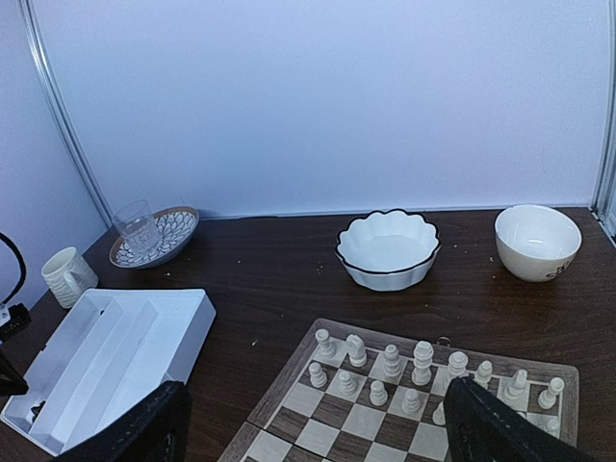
Quick one: the point at column 354, row 89 or the point at column 504, row 329, which is farther out from the camera? Answer in a sentence.
That's the point at column 354, row 89.
between the point at column 568, row 411 and the point at column 493, row 282 which is further from camera
Answer in a sentence.
The point at column 493, row 282 is deeper.
Is the point at column 285, row 356 more remote from the camera than the point at column 359, row 132? (Y/N)
N
What depth would a depth sensor at the camera report for the point at column 315, row 194? Tell me briefly.
Roughly 61.9 cm from the viewpoint.
What's the straight distance from the point at column 568, row 411 over to the point at column 315, row 194? Tell me briefly.
About 52.9 cm, straight-line.
Estimate, in the real 3D scene, the distance from the point at column 285, row 356 to the point at column 493, row 282. Tell me briefly.
Approximately 27.5 cm.
